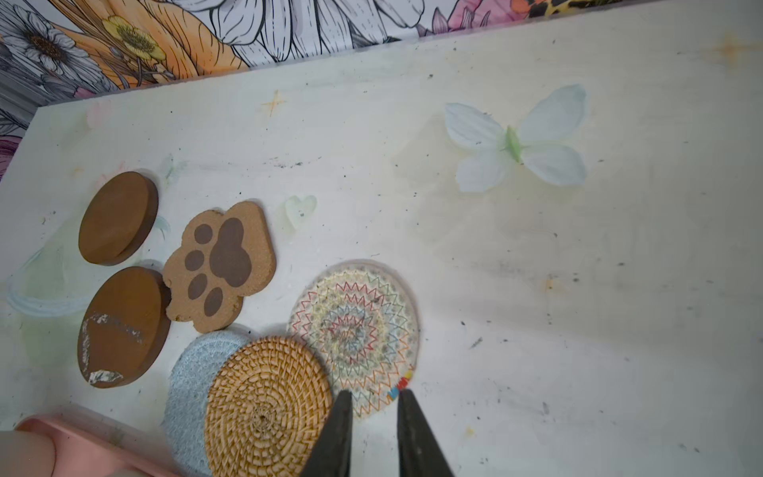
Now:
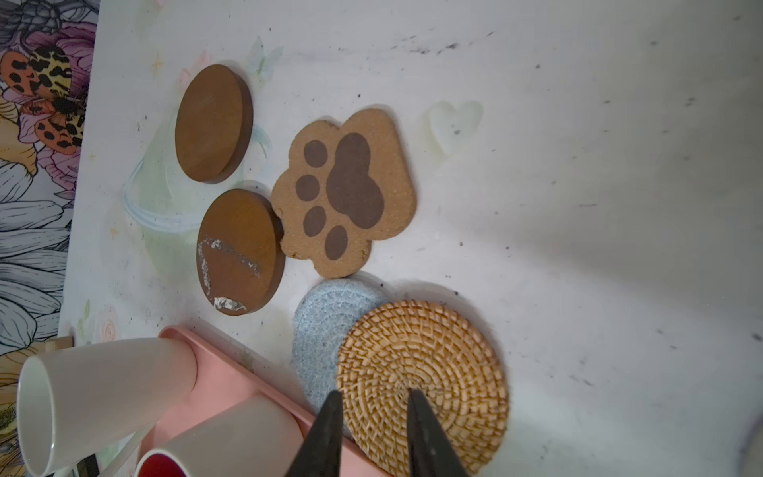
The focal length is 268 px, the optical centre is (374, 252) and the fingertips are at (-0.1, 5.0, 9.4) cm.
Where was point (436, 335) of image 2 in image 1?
[280, 362]
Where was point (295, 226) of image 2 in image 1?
[181, 293]
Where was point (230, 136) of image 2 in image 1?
[133, 224]
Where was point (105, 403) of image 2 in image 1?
out of view
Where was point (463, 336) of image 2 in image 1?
[299, 358]
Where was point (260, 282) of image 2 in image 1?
[141, 348]
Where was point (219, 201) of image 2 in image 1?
[113, 279]
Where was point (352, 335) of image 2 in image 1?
[219, 376]
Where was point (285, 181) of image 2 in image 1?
[176, 257]
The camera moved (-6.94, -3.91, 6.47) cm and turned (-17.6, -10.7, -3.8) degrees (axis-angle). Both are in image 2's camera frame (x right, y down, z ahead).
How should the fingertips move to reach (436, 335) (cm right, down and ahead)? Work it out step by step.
In image 1: (280, 362)
Lens distortion: small
Without the rotation = (280, 362) rotated by (17.6, 10.7, 3.8) degrees = (334, 267)
Parallax in x = 334 - 436 = -102 px
Pixels from centre = 334 - 374 = -40 px
Depth = (focal length * move right - pixels from centre * move ahead) / parallax = (268 * (-6.94) - (-40) * 6.47) / (-102) = (-1859.92 - (-258.8)) / (-102) = -1601.12 / (-102) = 15.7 cm
Right of the camera ≈ 3.7 cm
Down from the camera ≈ 4.5 cm
Offset = (right, down, depth) - fingertips = (3.7, 4.5, 15.7) - (-0.1, 5.0, 9.4) = (3.8, -0.5, 6.3) cm
Between the fingers? no
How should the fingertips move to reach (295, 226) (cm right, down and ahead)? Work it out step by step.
In image 1: (181, 293)
Lens distortion: small
Without the rotation = (181, 293) rotated by (17.6, 10.7, 3.8) degrees = (248, 200)
Parallax in x = 248 - 295 = -47 px
Pixels from centre = 248 - 374 = -126 px
Depth = (focal length * move right - pixels from centre * move ahead) / parallax = (268 * (-6.94) - (-126) * 6.47) / (-47) = (-1859.92 - (-815.22)) / (-47) = -1044.7 / (-47) = 22.2 cm
Right of the camera = (x - centre x) * depth / focal length = (295 - 374) * 22.2 / 268 = -6.5 cm
Down from the camera = (y - centre y) * depth / focal length = (226 - 252) * 22.2 / 268 = -2.2 cm
Offset = (right, down, depth) - fingertips = (-6.5, -2.2, 22.2) - (-0.1, 5.0, 9.4) = (-6.4, -7.2, 12.8) cm
Between the fingers? no
